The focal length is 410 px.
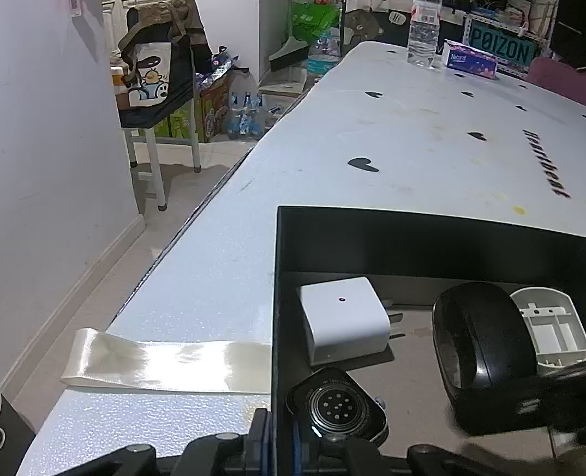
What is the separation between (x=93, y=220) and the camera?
3.969 feet

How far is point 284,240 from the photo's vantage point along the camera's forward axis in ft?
0.71

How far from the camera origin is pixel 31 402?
35.28 inches

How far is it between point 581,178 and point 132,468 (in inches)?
23.98

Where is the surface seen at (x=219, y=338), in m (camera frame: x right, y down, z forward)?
(-0.042, 0.057, 0.224)

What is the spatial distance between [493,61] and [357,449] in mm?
980

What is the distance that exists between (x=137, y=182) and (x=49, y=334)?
0.86 meters

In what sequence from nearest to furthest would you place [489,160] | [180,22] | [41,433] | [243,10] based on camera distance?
[41,433], [489,160], [180,22], [243,10]

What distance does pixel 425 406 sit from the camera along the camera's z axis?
0.19 meters

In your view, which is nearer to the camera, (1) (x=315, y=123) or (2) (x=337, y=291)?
(2) (x=337, y=291)

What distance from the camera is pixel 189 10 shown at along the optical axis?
1382mm

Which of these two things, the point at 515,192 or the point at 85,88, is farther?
the point at 85,88

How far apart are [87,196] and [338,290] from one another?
3.825 ft

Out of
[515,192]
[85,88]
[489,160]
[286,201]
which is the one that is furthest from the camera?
[85,88]

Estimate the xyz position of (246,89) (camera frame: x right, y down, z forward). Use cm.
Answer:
(-25.0, -83.9, 216.5)

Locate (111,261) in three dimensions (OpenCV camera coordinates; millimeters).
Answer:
(-629, 63, 1321)

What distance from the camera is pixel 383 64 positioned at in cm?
79.5

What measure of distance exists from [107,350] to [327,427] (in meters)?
0.12

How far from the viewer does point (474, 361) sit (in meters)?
0.18

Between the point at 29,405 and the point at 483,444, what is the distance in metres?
1.15

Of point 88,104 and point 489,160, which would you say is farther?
point 88,104

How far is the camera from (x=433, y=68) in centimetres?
82.7

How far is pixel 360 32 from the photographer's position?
6.245 ft
